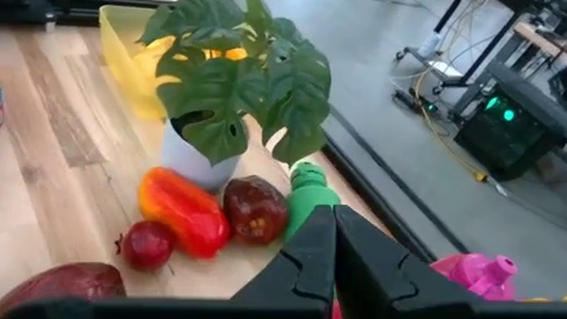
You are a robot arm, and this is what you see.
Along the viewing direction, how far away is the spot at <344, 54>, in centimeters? 321.9 cm
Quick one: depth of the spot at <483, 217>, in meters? 2.296 m
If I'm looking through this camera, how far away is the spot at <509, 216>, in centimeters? 240.9 cm
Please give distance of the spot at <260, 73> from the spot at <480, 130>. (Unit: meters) 2.835 m
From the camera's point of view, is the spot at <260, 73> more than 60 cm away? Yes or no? no
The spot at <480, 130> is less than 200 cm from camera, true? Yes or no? no
